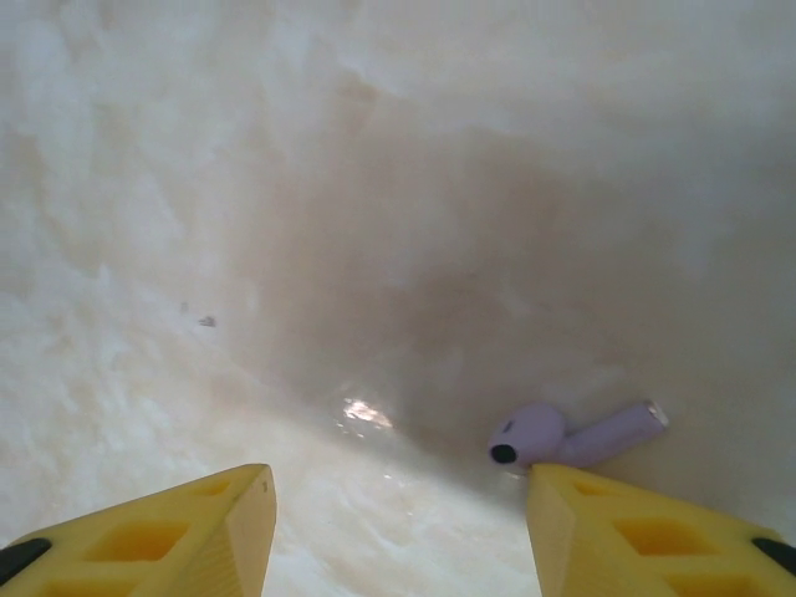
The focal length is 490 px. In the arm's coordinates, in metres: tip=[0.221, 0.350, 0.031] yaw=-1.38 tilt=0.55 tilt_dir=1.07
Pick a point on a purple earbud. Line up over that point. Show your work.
Purple earbud: pixel (602, 439)
Spot straight below the gripper: (440, 447)
Error right in the image ≈ 0.034 m
Error up in the image ≈ 0.008 m
Image right, in the arm's axes = (cos(yaw), sin(yaw)) = (cos(-1.38), sin(-1.38)) = (0.190, -0.982)
Image up, in the arm's axes = (-sin(yaw), cos(yaw)) = (0.982, 0.190)
Move = error right · image right + error up · image up = 0.034 · (0.190, -0.982) + 0.008 · (0.982, 0.190) = (0.014, -0.032) m
Target = tip + move = (0.221, 0.350) + (0.014, -0.032) = (0.235, 0.318) m
Length of the move = √(0.014² + (-0.032)²) = 0.035 m
Lined up already (within 0.02 m)? 0.035 ≥ 0.02, so no
